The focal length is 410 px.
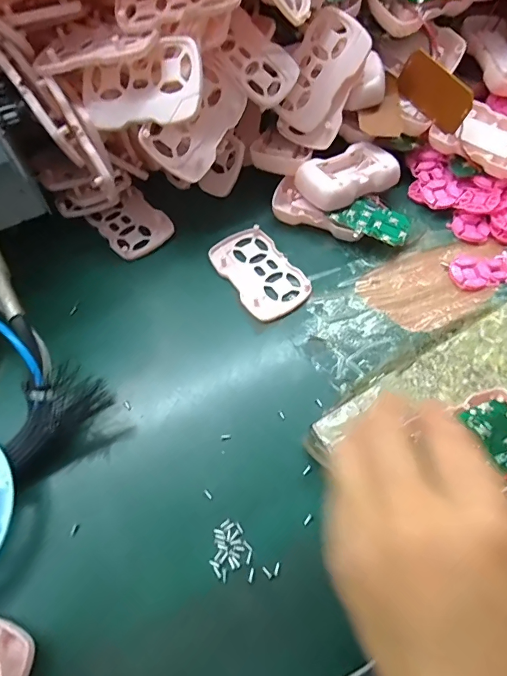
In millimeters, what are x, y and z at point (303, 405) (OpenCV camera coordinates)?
(35, 46, 283)

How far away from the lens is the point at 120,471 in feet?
0.865

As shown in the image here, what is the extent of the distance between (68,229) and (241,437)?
0.234 m

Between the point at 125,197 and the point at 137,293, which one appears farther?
the point at 125,197

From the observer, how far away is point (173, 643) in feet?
0.737

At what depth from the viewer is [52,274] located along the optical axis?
1.098ft

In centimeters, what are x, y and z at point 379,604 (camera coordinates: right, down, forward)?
(4.3, 9.1, 14.0)

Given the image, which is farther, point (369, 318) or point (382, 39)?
point (382, 39)

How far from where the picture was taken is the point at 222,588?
232mm

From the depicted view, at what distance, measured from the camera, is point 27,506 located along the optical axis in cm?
25.1

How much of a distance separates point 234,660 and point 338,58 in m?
0.427

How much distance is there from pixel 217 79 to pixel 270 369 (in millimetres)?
223

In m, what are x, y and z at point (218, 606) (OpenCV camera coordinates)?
(-0.020, 0.150, 0.231)

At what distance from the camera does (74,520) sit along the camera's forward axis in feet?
0.824

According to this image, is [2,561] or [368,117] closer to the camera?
[2,561]

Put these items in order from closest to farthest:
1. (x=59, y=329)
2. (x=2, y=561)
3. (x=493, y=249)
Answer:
(x=2, y=561) → (x=59, y=329) → (x=493, y=249)

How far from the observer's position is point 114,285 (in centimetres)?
33.7

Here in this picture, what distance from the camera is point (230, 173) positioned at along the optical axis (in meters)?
0.374

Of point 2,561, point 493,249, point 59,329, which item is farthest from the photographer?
point 493,249

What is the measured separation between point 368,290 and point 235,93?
18.5 cm

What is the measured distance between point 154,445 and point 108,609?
91 mm

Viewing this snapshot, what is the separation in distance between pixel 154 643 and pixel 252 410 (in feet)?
0.458

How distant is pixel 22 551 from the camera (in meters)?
0.242
